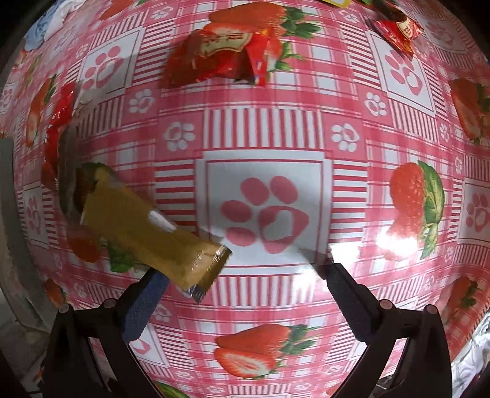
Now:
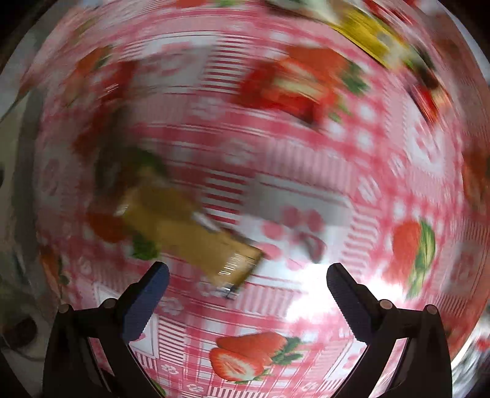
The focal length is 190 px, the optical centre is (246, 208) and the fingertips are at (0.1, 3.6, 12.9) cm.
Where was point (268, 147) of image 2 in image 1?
[210, 120]
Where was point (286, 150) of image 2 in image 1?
[231, 118]
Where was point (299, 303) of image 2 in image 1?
[292, 288]
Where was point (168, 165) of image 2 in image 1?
[116, 170]
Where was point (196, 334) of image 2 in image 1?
[194, 337]
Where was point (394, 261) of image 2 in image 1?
[398, 216]
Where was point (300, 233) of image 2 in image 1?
[271, 208]
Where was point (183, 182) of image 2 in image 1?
[133, 184]
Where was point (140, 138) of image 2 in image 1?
[89, 153]
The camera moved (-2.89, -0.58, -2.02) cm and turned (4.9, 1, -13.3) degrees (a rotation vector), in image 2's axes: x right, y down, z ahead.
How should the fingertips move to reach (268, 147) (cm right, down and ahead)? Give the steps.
Same point in image 1: (210, 120)
Lens distortion: small
Corrected for the turn = (210, 120) rotated by (-4.9, -1, 13.3) degrees = (227, 133)
Shift in x = 227 - 268 = -41 px
Pixels from centre = 227 - 246 = -19 px
Depth = (focal length × move right - pixels from centre × move ahead) / shift = (190 × (-2.89) - (-19) × (-2.02)) / (-41) = (-549.1 - 38.38) / (-41) = -587.48 / (-41) = 14.3 cm
Right of the camera ≈ 1.7 cm
Down from the camera ≈ -4.8 cm
Offset = (right, down, depth) - fingertips = (1.7, -4.8, 14.3) - (0.1, 3.6, 12.9) = (1.6, -8.4, 1.4) cm
Between the fingers? no
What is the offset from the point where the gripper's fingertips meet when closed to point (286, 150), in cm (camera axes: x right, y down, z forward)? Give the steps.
Same point in image 1: (231, 118)
Lens distortion: small
Corrected for the turn = (231, 118) rotated by (-4.9, -1, 13.3) degrees = (247, 136)
Shift in x = 247 - 286 = -39 px
Pixels from centre = 247 - 246 = 1 px
Depth = (focal length × move right - pixels from centre × move ahead) / shift = (190 × (-2.89) - 1 × (-2.02)) / (-39) = (-549.1 - (-2.02)) / (-39) = -547.08 / (-39) = 14.0 cm
Right of the camera ≈ 3.0 cm
Down from the camera ≈ -4.5 cm
Offset = (right, down, depth) - fingertips = (3.0, -4.5, 14.0) - (0.1, 3.6, 12.9) = (2.9, -8.1, 1.1) cm
Between the fingers? no
